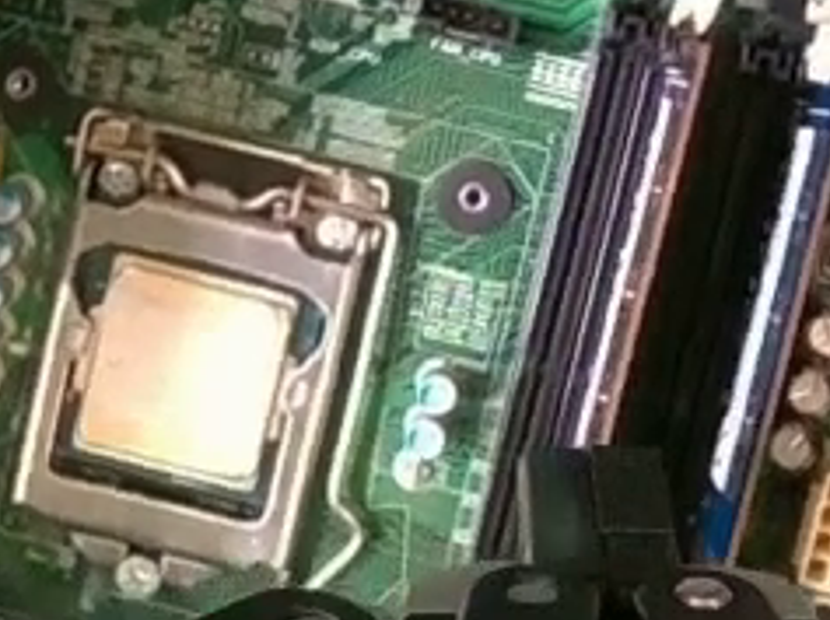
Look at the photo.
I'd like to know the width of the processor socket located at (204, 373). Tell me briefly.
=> It measures about 4.9 cm.
